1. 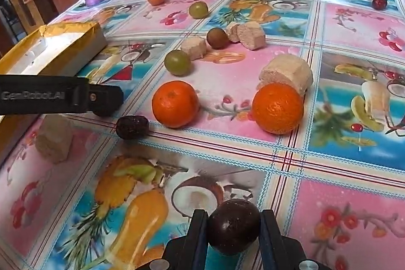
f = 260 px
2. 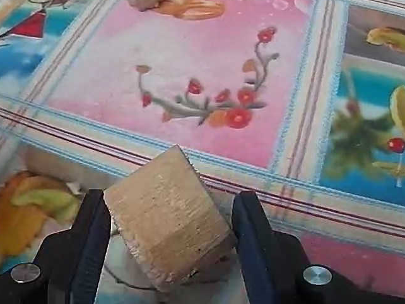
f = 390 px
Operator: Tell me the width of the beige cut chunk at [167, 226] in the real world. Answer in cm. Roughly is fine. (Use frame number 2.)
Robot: Maybe 3 cm.
